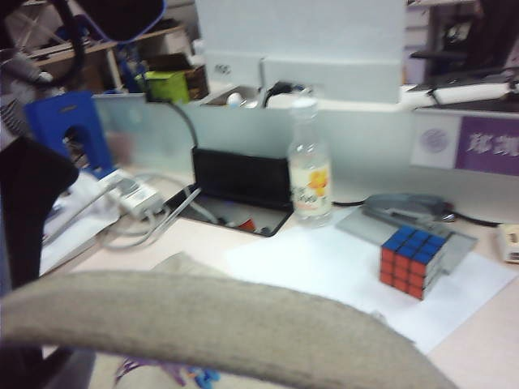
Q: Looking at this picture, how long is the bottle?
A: 20.9 cm.
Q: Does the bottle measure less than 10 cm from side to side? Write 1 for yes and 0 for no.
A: 1
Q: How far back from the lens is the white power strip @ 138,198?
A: 68.2 cm.
